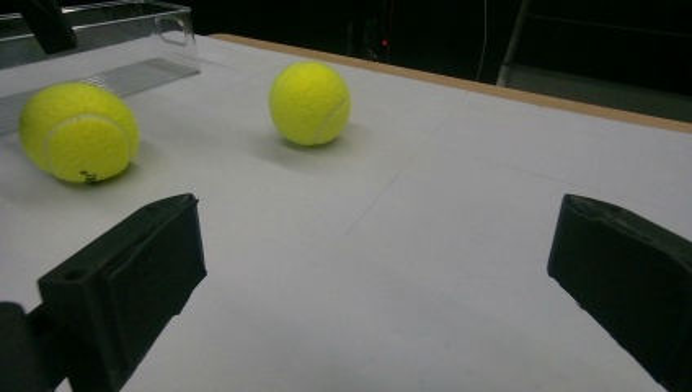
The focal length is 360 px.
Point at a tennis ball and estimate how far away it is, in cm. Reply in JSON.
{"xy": [77, 123], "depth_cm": 21.6}
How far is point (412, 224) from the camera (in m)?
0.223
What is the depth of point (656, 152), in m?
0.309
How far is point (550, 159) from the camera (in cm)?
29.4
